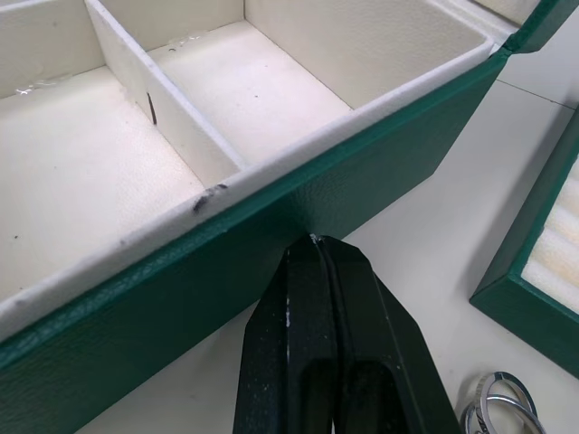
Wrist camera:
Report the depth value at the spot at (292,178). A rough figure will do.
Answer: 74mm.
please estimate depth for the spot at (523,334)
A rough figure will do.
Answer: 119mm.
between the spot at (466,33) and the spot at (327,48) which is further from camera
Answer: The spot at (327,48).
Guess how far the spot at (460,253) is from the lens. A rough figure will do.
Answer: 139mm.
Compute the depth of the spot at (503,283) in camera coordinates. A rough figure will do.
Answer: 110mm.
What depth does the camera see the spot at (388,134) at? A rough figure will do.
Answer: 84mm.
